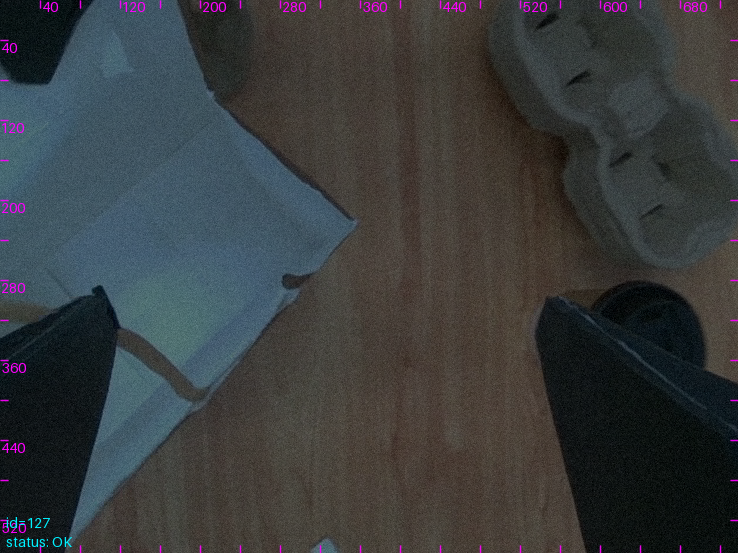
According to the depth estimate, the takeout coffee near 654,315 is 47.3 cm from the camera.
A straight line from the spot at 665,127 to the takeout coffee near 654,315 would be 13.8 cm long.
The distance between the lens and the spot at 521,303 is 56.0 cm.
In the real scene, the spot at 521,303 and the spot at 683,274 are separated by 14.1 cm, point to point.
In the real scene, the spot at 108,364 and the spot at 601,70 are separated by 46.2 cm, point to point.
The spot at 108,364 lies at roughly 14.7 cm from the camera.
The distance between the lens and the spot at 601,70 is 52.4 cm.
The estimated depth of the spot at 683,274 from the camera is 60.0 cm.
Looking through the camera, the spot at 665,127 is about 52.0 cm away.
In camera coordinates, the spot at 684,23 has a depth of 58.7 cm.
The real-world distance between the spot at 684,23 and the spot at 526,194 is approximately 19.2 cm.
